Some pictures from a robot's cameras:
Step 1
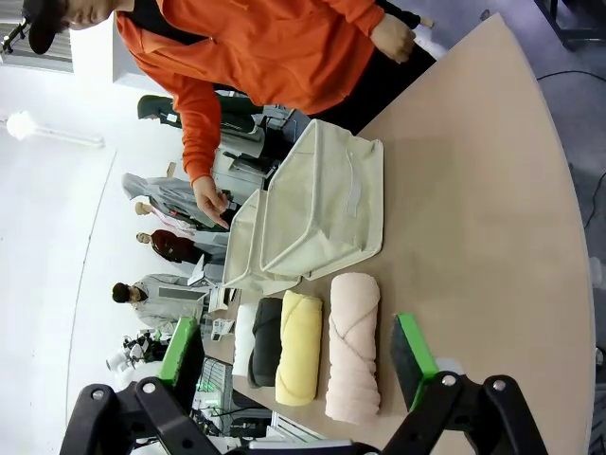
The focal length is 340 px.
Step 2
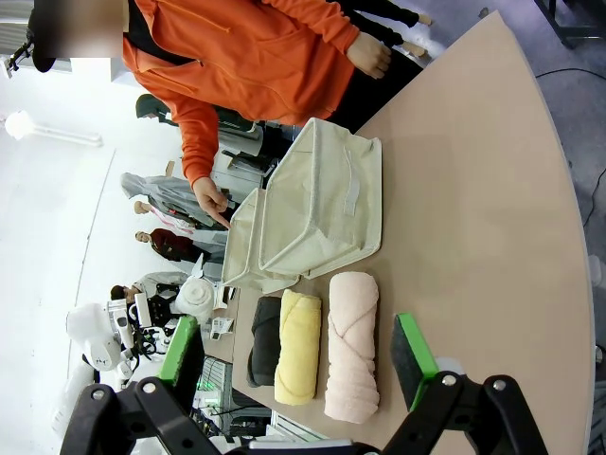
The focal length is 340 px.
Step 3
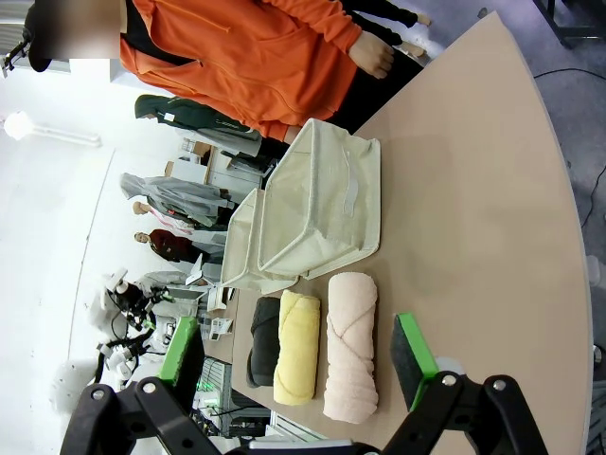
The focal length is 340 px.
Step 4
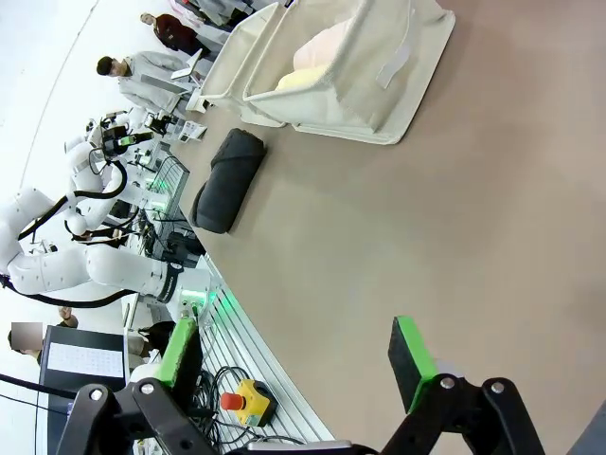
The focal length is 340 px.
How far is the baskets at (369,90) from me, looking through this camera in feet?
1.1 feet
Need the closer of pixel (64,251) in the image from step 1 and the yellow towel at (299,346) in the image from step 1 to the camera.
The yellow towel at (299,346) in the image from step 1
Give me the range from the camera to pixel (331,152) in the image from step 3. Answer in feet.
1.8 feet
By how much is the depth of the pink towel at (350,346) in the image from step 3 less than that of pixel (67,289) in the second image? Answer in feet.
12.2 feet
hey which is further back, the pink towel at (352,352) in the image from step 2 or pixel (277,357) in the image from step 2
Pixel (277,357) in the image from step 2
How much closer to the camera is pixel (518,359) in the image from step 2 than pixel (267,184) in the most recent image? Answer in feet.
1.1 feet
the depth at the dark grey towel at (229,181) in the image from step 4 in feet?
2.1 feet
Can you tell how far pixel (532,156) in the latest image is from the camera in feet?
0.8 feet
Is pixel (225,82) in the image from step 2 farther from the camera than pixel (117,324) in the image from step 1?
No
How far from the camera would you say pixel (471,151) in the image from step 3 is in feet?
1.3 feet
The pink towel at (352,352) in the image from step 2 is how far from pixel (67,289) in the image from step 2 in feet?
17.0 feet
